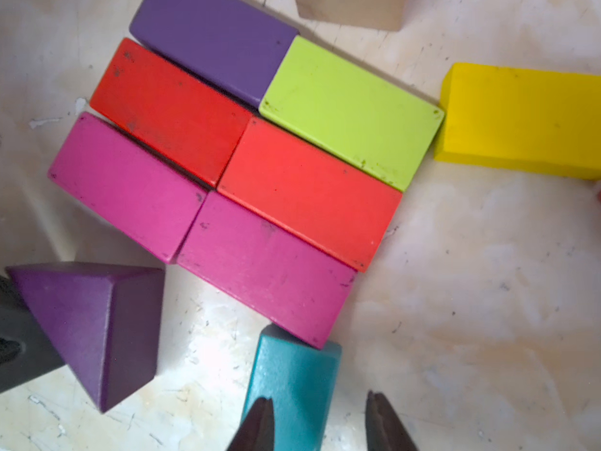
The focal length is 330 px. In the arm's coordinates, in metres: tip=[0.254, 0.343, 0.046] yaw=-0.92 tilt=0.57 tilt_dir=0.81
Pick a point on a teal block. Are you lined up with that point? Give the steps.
Teal block: pixel (296, 376)
Going straight down, the gripper lands at: (324, 391)
Offset right in the picture ≈ -0.010 m
Offset up in the picture ≈ 0.004 m
Picture right, in the arm's axes = (cos(yaw), sin(yaw)) = (cos(-0.92), sin(-0.92)) = (0.606, -0.796)
Picture up, in the arm's axes = (-sin(yaw), cos(yaw)) = (0.796, 0.606)
Move = offset right × picture right + offset up × picture up = -0.010 × (0.606, -0.796) + 0.004 × (0.796, 0.606) = (-0.003, 0.010) m
Target = tip + move = (0.254, 0.343) + (-0.003, 0.010) = (0.251, 0.353) m
Distance to move = √((-0.003)² + 0.010²) = 0.010 m
Lined up (within 0.02 m)? 0.010 < 0.02, so yes
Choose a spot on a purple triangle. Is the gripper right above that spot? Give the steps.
Purple triangle: pixel (101, 327)
Going straight down, the gripper lands at: (324, 391)
Offset right in the picture ≈ -0.071 m
Offset up in the picture ≈ 0.021 m
Picture right, in the arm's axes = (cos(yaw), sin(yaw)) = (cos(-0.92), sin(-0.92)) = (0.606, -0.796)
Picture up, in the arm's axes = (-sin(yaw), cos(yaw)) = (0.796, 0.606)
Move = offset right × picture right + offset up × picture up = -0.071 × (0.606, -0.796) + 0.021 × (0.796, 0.606) = (-0.026, 0.069) m
Target = tip + move = (0.254, 0.343) + (-0.026, 0.069) = (0.228, 0.412) m
Distance to move = √((-0.026)² + 0.069²) = 0.074 m
Lined up (within 0.02 m)? 0.074 ≥ 0.02, so no
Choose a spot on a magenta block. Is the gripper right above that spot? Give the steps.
Magenta block: pixel (127, 184)
Going straight down, the gripper lands at: (324, 391)
Offset right in the picture ≈ -0.075 m
Offset up in the picture ≈ 0.067 m
Picture right, in the arm's axes = (cos(yaw), sin(yaw)) = (cos(-0.92), sin(-0.92)) = (0.606, -0.796)
Picture up, in the arm's axes = (-sin(yaw), cos(yaw)) = (0.796, 0.606)
Move = offset right × picture right + offset up × picture up = -0.075 × (0.606, -0.796) + 0.067 × (0.796, 0.606) = (0.008, 0.100) m
Target = tip + move = (0.254, 0.343) + (0.008, 0.100) = (0.262, 0.443) m
Distance to move = √(0.008² + 0.100²) = 0.100 m
Lined up (within 0.02 m)? 0.100 ≥ 0.02, so no
